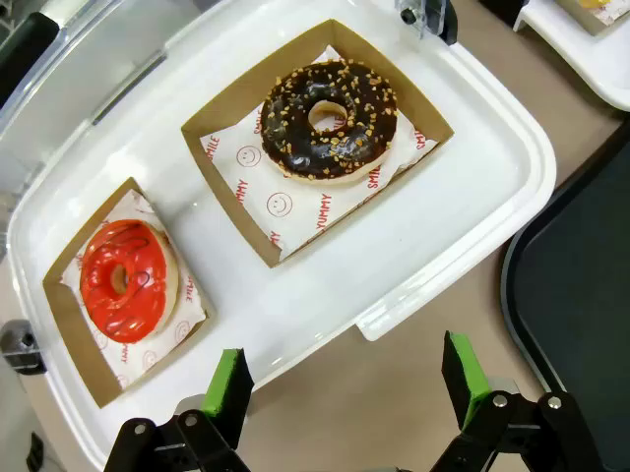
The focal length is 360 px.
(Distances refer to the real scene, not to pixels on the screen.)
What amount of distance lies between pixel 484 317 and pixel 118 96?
362 mm

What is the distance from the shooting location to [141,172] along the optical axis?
286 mm

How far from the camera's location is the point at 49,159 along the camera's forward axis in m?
0.29

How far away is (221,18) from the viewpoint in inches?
11.00

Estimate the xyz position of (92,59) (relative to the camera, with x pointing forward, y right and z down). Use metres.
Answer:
(0.243, -0.197, -0.161)

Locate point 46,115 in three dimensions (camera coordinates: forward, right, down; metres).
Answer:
(0.253, -0.252, -0.119)

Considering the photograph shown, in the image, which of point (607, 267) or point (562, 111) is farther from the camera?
point (562, 111)

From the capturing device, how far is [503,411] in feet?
0.27

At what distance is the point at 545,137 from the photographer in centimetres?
20.1

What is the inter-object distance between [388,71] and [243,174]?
0.13m

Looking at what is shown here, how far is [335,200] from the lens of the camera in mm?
243

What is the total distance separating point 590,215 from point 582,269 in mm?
41

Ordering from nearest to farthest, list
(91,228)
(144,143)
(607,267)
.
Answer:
(607,267)
(91,228)
(144,143)

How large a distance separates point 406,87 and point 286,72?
0.303 feet

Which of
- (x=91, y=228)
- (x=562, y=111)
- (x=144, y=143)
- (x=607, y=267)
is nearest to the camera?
(x=607, y=267)

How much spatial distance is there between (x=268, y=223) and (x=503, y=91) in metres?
0.19

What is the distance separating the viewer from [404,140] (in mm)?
237

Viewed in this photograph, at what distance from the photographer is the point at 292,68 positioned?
0.823ft

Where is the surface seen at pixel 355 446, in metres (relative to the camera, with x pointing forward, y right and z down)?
(0.225, 0.029, 0.147)

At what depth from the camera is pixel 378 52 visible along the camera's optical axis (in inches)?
8.69

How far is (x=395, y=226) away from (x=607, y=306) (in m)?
0.18

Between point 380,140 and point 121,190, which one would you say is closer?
point 380,140
